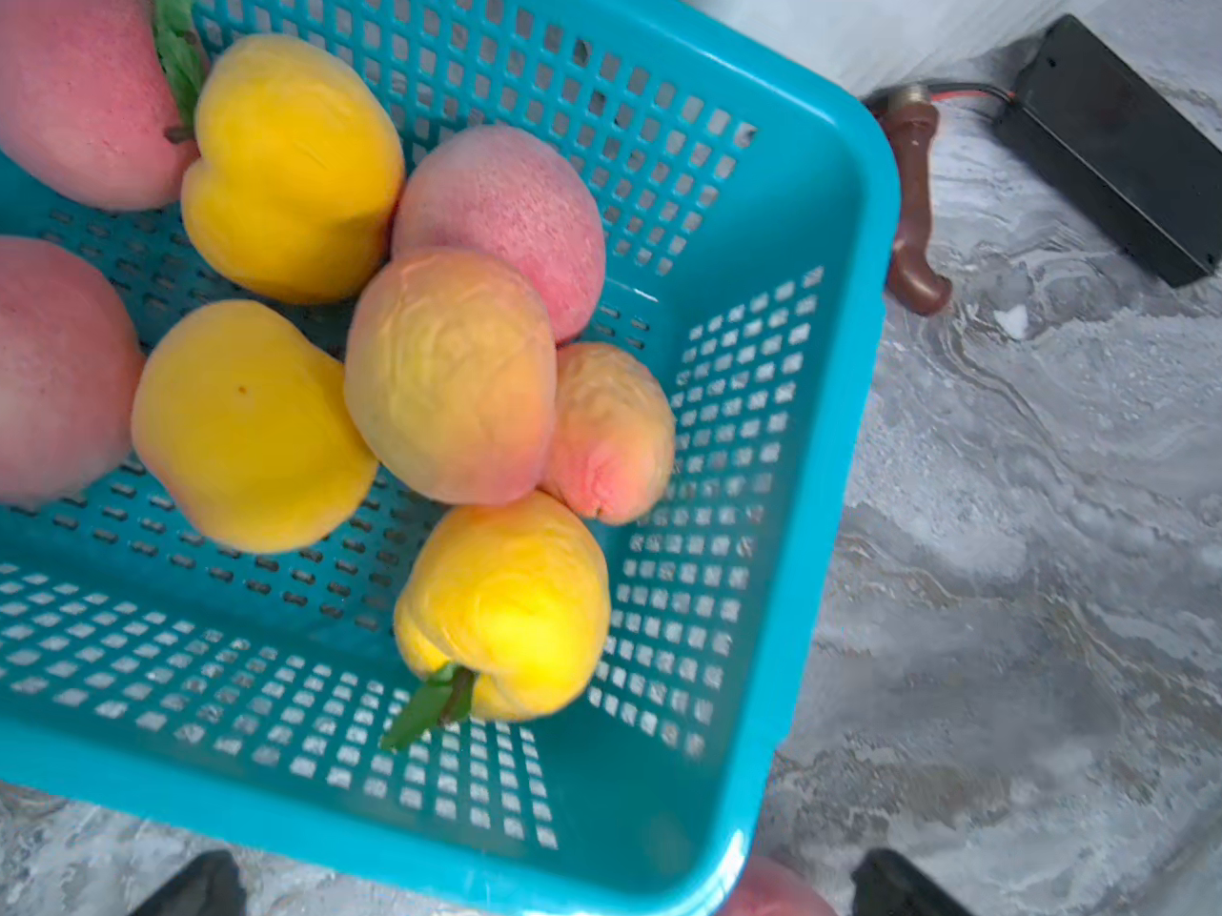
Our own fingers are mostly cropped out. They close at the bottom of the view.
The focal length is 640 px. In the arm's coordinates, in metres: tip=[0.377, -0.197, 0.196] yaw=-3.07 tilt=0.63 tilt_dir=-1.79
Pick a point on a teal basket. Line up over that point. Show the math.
Teal basket: at (865, 284)
Spot straight below the gripper: (474, 727)
Error right in the picture ≈ 0.120 m
Error up in the picture ≈ 0.140 m
Picture right, in the arm's axes = (cos(yaw), sin(yaw)) = (cos(-3.07), sin(-3.07)) = (-0.997, -0.072)
Picture up, in the arm's axes = (-sin(yaw), cos(yaw)) = (0.072, -0.997)
Move = error right · picture right + error up · picture up = 0.120 · (-0.997, -0.072) + 0.140 · (0.072, -0.997) = (-0.110, -0.148) m
Target = tip + move = (0.377, -0.197) + (-0.110, -0.148) = (0.267, -0.345) m
Length of the move = √((-0.110)² + (-0.148)²) = 0.184 m
Lined up before moving (within 0.02 m)? 0.184 ≥ 0.02, so no
